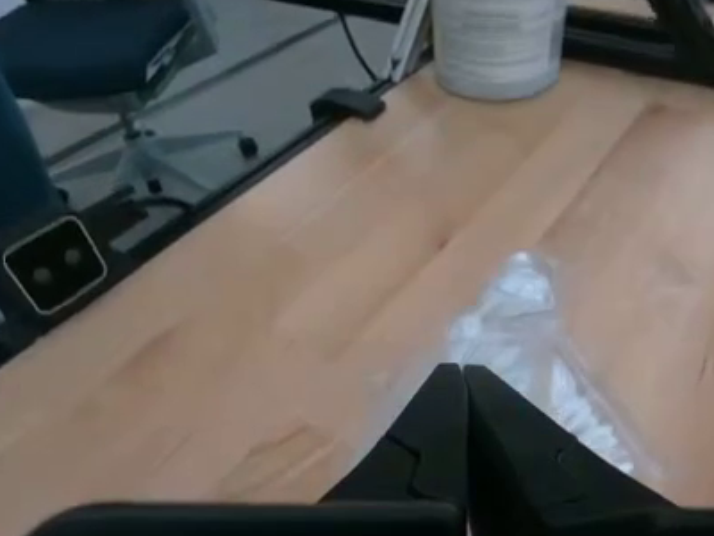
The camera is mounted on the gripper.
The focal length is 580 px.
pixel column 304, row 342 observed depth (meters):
0.30
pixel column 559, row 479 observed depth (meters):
0.06
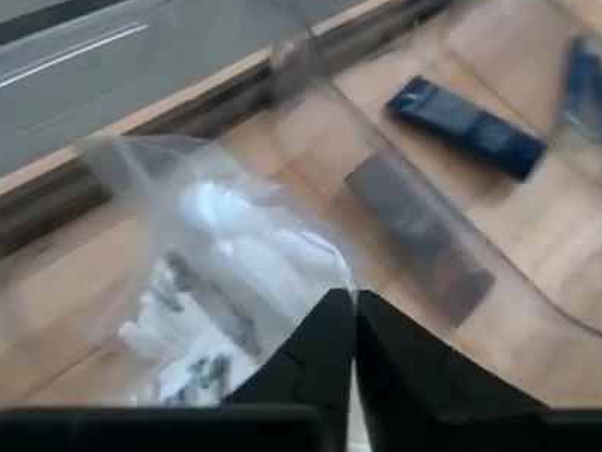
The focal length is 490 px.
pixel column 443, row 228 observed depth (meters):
0.27
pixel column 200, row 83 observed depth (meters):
0.27
